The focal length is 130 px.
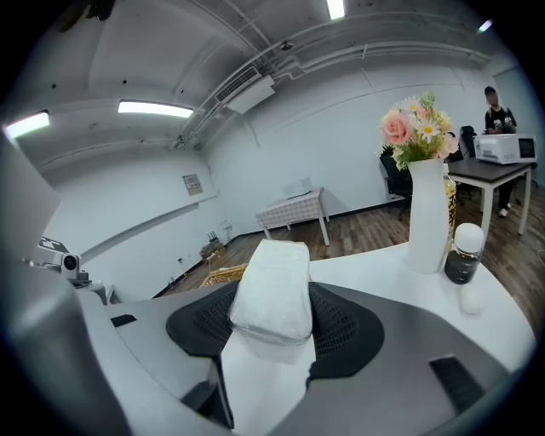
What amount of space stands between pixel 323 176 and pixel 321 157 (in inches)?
14.14

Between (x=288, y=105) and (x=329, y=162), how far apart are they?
142.5cm

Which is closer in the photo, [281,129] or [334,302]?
[334,302]

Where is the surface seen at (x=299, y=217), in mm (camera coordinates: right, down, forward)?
(364, -40, 1743)

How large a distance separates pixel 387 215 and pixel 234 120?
12.410ft

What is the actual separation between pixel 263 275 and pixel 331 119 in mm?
2795

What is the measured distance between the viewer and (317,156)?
223.0 cm

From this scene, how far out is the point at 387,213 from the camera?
179.5 cm

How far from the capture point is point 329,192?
2.367 meters

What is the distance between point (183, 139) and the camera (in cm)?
221.3

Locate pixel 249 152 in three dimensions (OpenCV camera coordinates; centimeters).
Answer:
(-53.1, -157.5, 276.6)

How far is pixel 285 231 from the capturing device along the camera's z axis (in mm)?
2940

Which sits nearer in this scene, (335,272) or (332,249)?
(335,272)

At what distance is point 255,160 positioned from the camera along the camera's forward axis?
9.099ft

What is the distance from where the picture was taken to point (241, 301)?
0.078 m

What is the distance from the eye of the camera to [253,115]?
2.387 m

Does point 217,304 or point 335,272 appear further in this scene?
point 335,272
